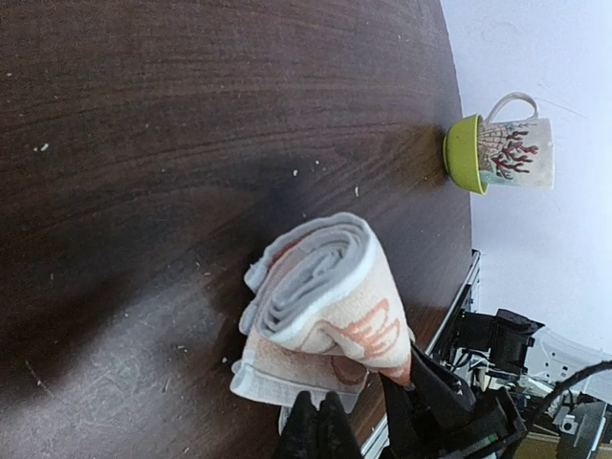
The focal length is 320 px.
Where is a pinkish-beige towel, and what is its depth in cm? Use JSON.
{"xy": [323, 320], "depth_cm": 13.0}
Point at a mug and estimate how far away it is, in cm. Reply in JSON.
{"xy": [514, 148], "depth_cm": 32.5}
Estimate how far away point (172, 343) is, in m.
0.128
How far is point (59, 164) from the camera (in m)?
0.087
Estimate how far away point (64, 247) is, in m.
0.091
